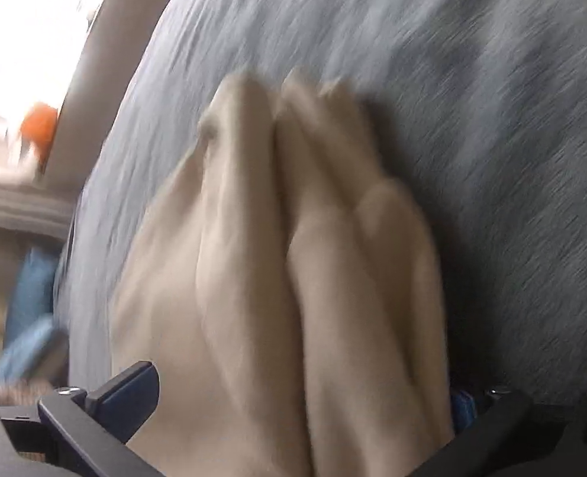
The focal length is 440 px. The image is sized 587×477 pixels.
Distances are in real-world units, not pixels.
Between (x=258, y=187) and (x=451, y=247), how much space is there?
6.9 cm

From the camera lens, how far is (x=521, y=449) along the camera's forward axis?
69 millimetres

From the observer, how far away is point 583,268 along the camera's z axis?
9.4 centimetres

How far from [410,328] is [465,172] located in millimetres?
54

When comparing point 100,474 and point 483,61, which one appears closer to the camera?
point 100,474

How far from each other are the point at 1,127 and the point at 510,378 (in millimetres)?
2681

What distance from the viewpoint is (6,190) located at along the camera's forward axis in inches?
63.99

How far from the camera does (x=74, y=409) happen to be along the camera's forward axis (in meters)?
0.077

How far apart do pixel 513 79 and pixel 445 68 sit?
32 millimetres

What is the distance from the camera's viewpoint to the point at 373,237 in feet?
0.439

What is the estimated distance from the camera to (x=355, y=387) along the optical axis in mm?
100

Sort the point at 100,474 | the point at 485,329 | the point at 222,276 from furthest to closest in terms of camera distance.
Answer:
1. the point at 222,276
2. the point at 485,329
3. the point at 100,474

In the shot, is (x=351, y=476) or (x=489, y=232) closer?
(x=351, y=476)

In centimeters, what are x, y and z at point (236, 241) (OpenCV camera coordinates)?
(-1.9, 0.1, 14.7)

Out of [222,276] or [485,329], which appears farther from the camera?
[222,276]

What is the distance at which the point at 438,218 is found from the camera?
0.140 m

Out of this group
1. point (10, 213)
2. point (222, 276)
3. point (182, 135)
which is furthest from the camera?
point (10, 213)

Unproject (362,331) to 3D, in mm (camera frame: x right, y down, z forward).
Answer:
(18, 25, 114)

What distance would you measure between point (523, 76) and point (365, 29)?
0.100 m

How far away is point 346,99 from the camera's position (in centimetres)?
17.1

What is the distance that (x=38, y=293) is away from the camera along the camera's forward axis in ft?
3.994

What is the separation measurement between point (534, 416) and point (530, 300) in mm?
40

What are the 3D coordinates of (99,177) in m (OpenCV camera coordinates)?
(-0.405, -0.131, 0.850)
